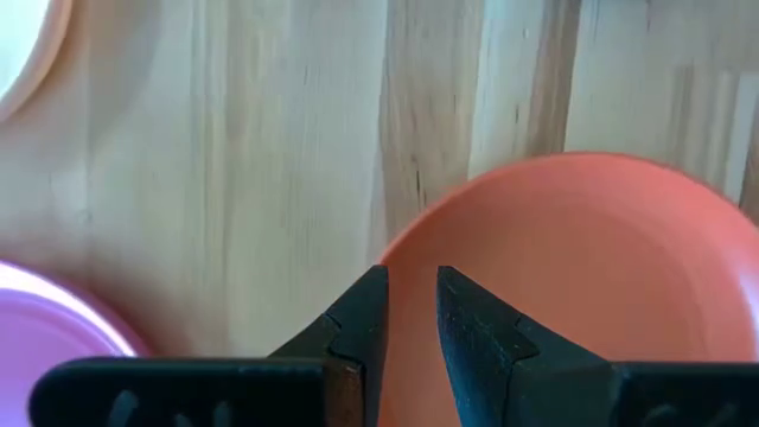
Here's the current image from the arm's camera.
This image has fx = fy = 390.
Operator: left or right: the magenta plate located at (59,327) position relative to gripper in the image?
Robot: left
Operator: If the off-white plate located at (40,30) were slid to the magenta plate located at (59,327), which way would it move in the image, down or up?
Robot: down
Operator: Must the off-white plate located at (40,30) go left or right to be in the horizontal centre of the picture?
Robot: right
